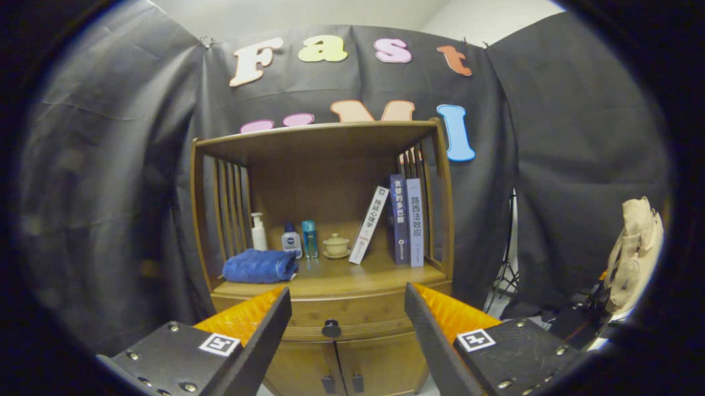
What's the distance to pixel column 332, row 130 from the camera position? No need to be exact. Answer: 45 cm
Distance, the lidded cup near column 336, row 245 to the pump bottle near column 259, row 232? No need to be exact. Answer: 24 cm
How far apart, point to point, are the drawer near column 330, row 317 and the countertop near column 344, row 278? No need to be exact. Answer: 12 cm
